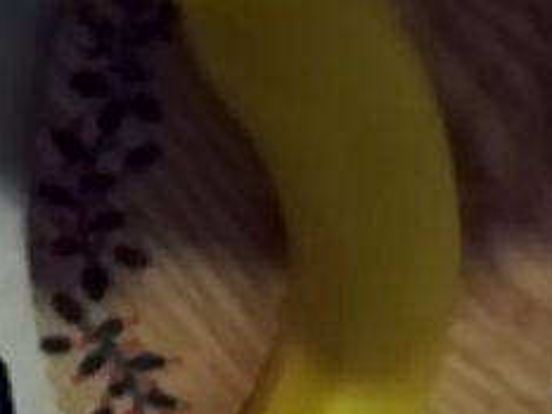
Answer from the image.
Operator: i need the depth for the point at x=491, y=332
Answer in centimeters.
Robot: 20.8
Operator: Measure how much further back the point at x=425, y=5 is relative to the point at x=373, y=91. Answer in centimeters.
Robot: 2.4
Operator: Find the distance between the point at x=276, y=159 and the camera. Answer in centimeters.
Robot: 15.9
Operator: Estimate how far from the lens the point at x=259, y=221 is. Answer in centimeters.
Robot: 18.8
